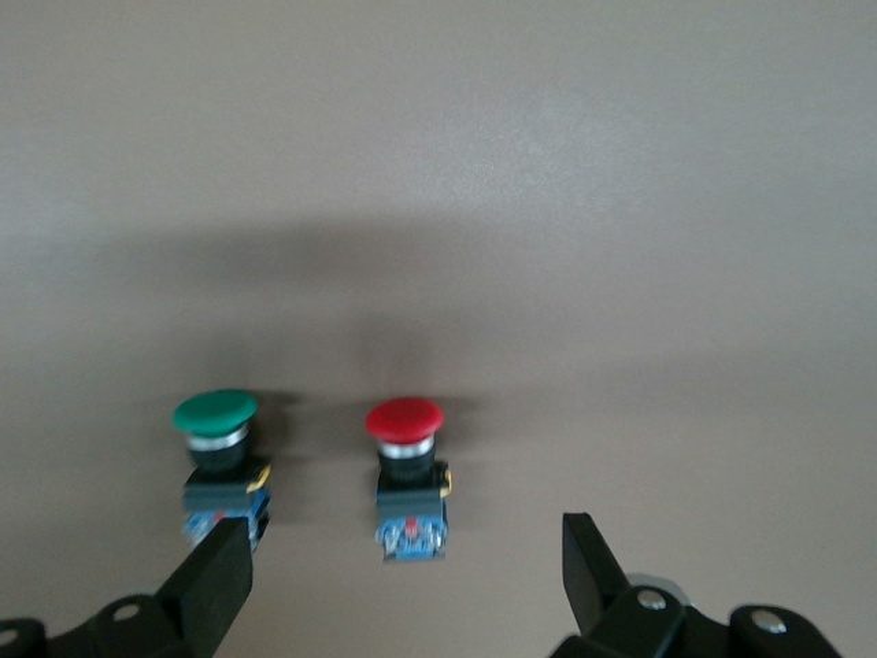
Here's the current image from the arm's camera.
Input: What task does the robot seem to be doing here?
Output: It looks like it's approaching push-button switches on a plain surface, probably to pick one up.
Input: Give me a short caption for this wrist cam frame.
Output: Two push-button switches below an open gripper
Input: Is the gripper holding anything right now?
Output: No, the jaws are open with nothing held between them.
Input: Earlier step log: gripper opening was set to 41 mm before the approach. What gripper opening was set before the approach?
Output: It was set to 41 mm.
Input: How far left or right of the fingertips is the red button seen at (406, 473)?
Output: Left 0.6cm.
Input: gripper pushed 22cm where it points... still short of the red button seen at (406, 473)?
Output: No.
